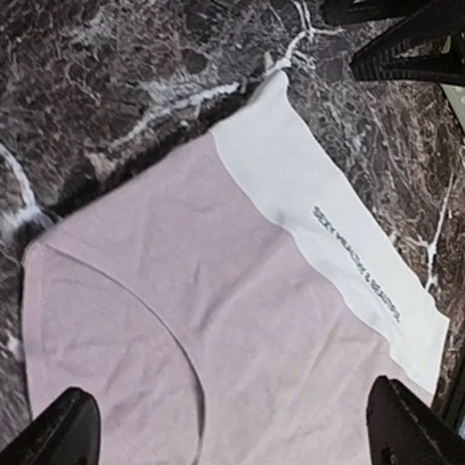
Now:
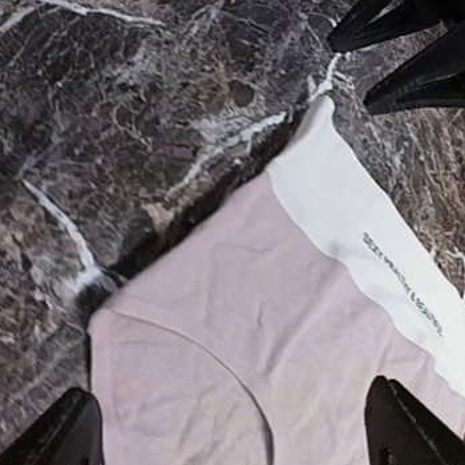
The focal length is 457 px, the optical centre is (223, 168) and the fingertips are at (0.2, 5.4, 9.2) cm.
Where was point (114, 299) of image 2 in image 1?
[48, 234]
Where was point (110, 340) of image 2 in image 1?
[43, 275]
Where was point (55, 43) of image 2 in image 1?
[18, 4]
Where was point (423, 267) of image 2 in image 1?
[380, 250]
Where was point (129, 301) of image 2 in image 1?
[62, 237]
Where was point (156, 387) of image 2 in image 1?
[85, 328]
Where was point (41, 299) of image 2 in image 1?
out of view
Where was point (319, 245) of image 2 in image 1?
[264, 211]
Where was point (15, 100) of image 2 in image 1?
out of view
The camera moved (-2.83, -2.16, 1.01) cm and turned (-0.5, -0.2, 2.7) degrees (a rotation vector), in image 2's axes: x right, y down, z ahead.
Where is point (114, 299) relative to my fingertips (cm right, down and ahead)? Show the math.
Match in image 1: (48, 234)
Lens distortion: too large to triangulate
Depth ≈ 17.1 cm
Right of the camera ≈ -4.3 cm
Down from the camera ≈ 5.2 cm
From the fingertips = (right, down, depth) - fingertips = (-4.3, 5.2, 17.1) - (0.2, 5.4, 9.2) = (-4.5, -0.2, 7.9) cm
Between the fingers? no
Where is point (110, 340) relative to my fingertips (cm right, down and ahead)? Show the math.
Match in image 1: (43, 275)
Lens distortion: too large to triangulate
Depth ≈ 17.1 cm
Right of the camera ≈ -4.5 cm
Down from the camera ≈ 6.9 cm
From the fingertips = (right, down, depth) - fingertips = (-4.5, 6.9, 17.1) - (0.2, 5.4, 9.2) = (-4.7, 1.5, 7.9) cm
Between the fingers? no
